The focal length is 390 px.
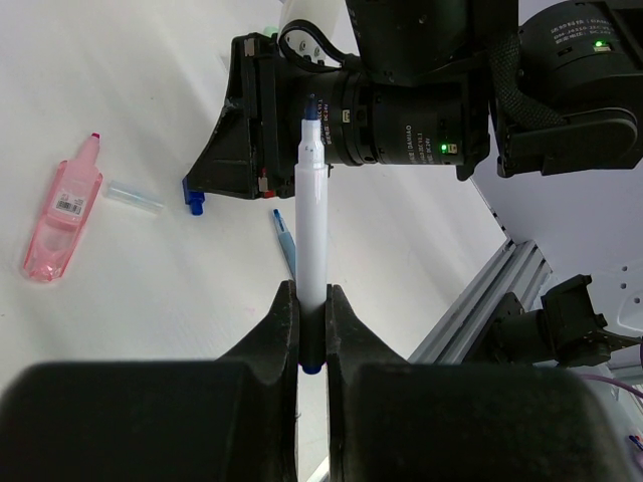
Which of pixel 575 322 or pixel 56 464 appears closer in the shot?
pixel 56 464

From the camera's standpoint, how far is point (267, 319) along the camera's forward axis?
0.345ft

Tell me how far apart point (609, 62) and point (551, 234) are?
2.114 feet

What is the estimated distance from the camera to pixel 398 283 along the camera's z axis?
0.444 meters

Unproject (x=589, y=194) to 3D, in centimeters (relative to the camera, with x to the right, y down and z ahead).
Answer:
(46.1, -8.7, 67.1)

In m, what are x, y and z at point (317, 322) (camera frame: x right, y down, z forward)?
(-0.002, 0.023, 0.118)

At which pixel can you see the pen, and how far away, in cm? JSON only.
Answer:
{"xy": [311, 202], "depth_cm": 10.6}

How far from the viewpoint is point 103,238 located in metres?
0.263

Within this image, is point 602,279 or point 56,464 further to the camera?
point 602,279

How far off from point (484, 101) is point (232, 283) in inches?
8.57

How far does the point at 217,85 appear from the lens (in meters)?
0.388

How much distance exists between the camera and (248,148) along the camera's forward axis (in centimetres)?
25.0

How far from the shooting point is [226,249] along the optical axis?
32.0cm

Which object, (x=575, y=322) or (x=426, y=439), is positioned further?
(x=575, y=322)

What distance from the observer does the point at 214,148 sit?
27.6cm

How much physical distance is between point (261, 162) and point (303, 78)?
0.187ft

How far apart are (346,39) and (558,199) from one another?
466 mm

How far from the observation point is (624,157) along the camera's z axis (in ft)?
0.601
